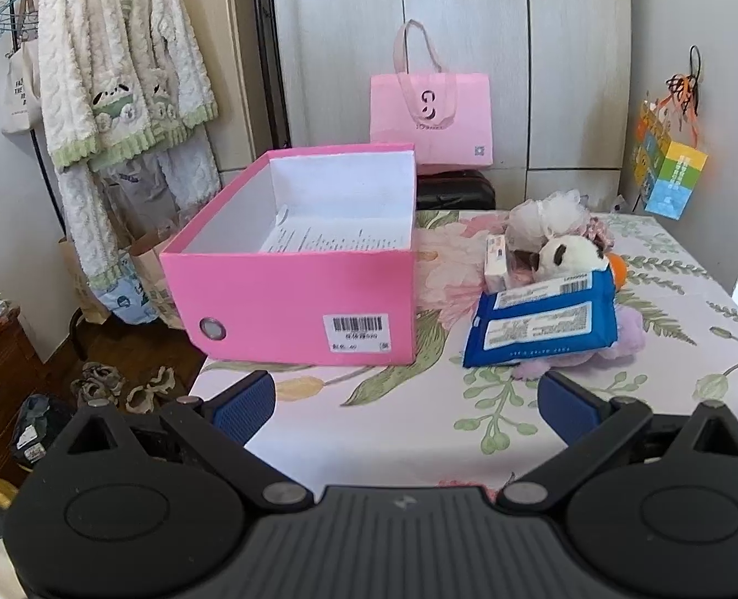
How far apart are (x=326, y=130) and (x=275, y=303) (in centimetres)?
95.1

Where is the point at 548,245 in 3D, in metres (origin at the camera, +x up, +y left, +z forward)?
(0.051, -0.173, 0.369)

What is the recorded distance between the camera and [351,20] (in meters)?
0.93

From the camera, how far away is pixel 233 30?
1.04m

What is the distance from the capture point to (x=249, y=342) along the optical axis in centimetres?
34.4

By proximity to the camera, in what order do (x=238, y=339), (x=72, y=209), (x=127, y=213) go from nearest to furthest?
(x=238, y=339) < (x=72, y=209) < (x=127, y=213)

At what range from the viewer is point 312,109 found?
42.85 inches

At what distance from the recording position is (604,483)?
57 millimetres

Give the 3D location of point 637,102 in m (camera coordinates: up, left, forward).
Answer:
(0.608, -0.824, 0.962)

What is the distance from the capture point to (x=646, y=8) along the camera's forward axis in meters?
0.77

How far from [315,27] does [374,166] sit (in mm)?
727

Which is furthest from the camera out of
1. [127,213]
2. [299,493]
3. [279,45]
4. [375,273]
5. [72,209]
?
[127,213]

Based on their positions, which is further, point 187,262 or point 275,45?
point 275,45

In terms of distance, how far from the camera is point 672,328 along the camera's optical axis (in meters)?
0.33

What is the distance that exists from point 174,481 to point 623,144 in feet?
4.70

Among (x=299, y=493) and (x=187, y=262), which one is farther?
(x=187, y=262)

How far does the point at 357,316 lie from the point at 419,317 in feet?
0.33

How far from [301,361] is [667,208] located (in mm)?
922

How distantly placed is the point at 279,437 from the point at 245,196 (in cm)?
30.2

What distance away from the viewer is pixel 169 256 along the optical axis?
11.93 inches

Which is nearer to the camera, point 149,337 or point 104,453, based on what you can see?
point 104,453

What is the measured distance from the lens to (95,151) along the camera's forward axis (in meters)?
0.75

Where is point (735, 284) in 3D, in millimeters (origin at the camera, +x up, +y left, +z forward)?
(19, -775, 613)
